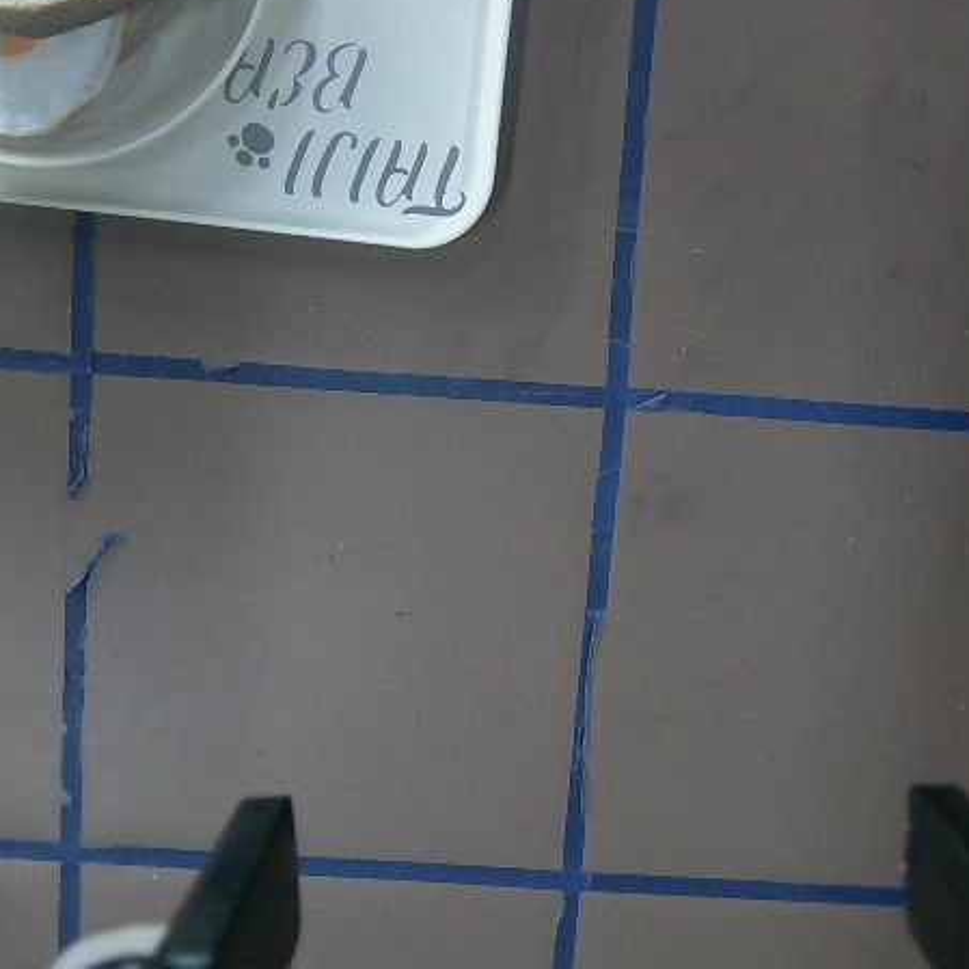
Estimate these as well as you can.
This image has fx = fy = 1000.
How much more must the gripper move forward for its fingers to be level with the plate @ (193, 121)?
Options: 305 mm | 625 mm
Answer: 305 mm
Please report the left/right offset of the plate @ (193, 121) from the gripper.
Options: 158 mm to the left | 158 mm to the right
Answer: 158 mm to the left
Robot, how far up or down in your own frame do you need to shift to line up with the plate @ (193, 121)?
Options: 171 mm down | 171 mm up
Answer: 171 mm up
